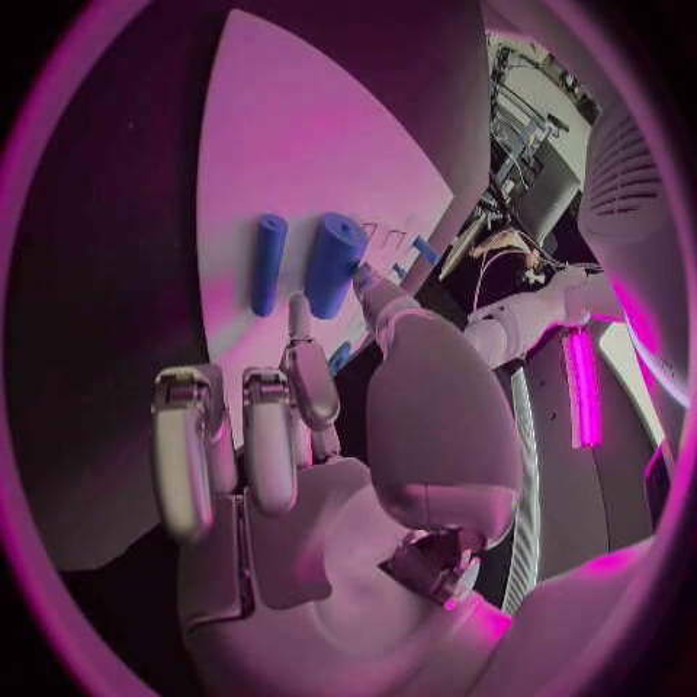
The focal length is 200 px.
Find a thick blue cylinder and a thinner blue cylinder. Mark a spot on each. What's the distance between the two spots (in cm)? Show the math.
Thick blue cylinder: pixel (336, 262), depth ≈ 12.1 cm
Thinner blue cylinder: pixel (267, 262), depth ≈ 9.2 cm
Offset across the image ≈ 3.5 cm
Depth offset = 12.1 − 9.2 = 2.9 cm
Total distance = √(offset across the image² + depth offset²) = √(3.5² + 2.9²) = 4.5 cm
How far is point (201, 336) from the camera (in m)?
0.107
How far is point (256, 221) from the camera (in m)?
0.087
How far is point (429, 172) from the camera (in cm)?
16.8
